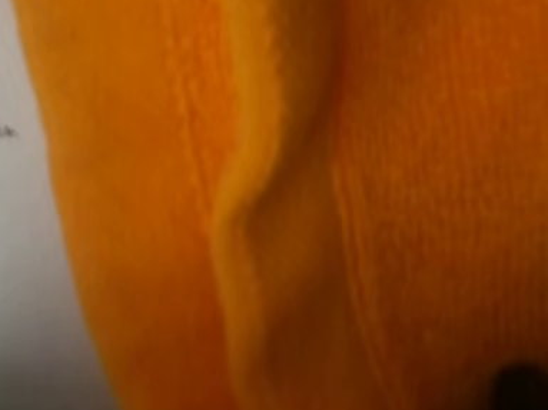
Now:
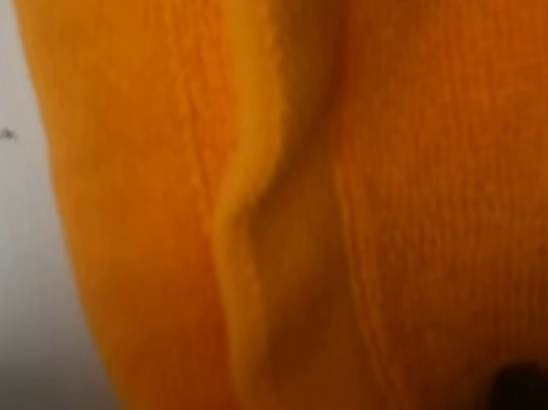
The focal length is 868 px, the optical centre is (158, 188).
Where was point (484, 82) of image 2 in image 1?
[480, 79]
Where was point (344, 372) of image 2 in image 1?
[345, 365]
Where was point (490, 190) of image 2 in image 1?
[487, 185]
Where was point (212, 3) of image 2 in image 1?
[213, 3]
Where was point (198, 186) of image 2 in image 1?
[200, 183]
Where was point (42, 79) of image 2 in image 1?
[47, 79]
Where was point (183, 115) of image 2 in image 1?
[185, 113]
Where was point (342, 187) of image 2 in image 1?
[342, 183]
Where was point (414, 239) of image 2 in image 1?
[413, 234]
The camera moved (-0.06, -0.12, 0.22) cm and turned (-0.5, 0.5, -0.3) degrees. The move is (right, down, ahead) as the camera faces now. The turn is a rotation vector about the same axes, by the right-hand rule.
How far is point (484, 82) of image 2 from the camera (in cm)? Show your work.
Same point in image 1: (480, 79)
Lens distortion: small
Corrected for the turn = (480, 79) rotated by (0.5, -0.5, 0.3) degrees = (472, 73)
Shift in x = 472 - 484 = -12 px
Pixels from centre = 472 - 158 = 314 px
Depth = (focal length * move right - pixels from centre * move ahead) / shift = (868 * (-0.06) - 314 * 0.22) / (-12) = (-52.08 - 69.08) / (-12) = -121.16 / (-12) = 10.1 cm
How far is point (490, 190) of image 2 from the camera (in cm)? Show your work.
Same point in image 1: (487, 185)
Lens distortion: small
Corrected for the turn = (487, 185) rotated by (0.5, -0.5, 0.3) degrees = (478, 179)
Shift in x = 478 - 490 = -12 px
Pixels from centre = 478 - 158 = 320 px
Depth = (focal length * move right - pixels from centre * move ahead) / shift = (868 * (-0.06) - 320 * 0.22) / (-12) = (-52.08 - 70.4) / (-12) = -122.48 / (-12) = 10.2 cm
